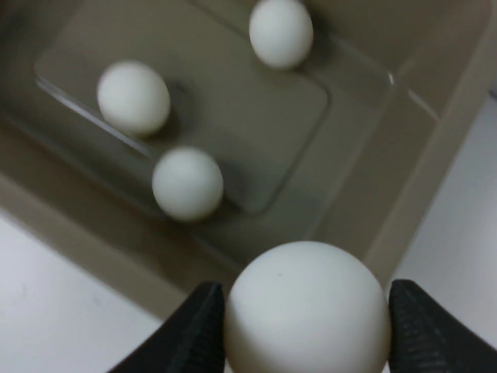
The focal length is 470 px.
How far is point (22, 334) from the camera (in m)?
0.269
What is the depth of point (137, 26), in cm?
30.8
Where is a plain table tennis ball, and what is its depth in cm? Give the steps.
Location: (281, 24)
Edge pixels: (249, 34), (312, 34)
Span in the image = 312 − 249 = 63 px
Real span ≈ 3.9 cm
Distance = focal length × real span / span in the image = 470 × 3.9 / 63 = 29.1 cm
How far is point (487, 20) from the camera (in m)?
0.230
